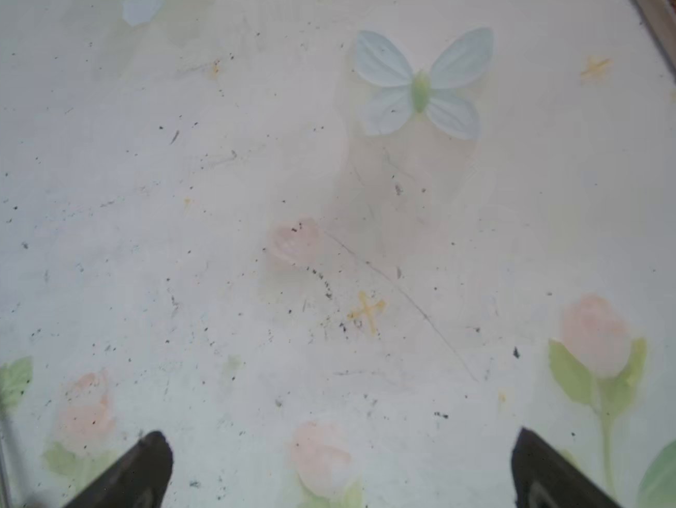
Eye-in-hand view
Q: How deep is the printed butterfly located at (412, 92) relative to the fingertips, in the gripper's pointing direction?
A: approximately 20.3 cm
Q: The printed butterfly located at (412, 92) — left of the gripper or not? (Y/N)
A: N
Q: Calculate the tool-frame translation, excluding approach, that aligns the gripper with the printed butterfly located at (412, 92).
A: right 5.4 cm; up 6.8 cm
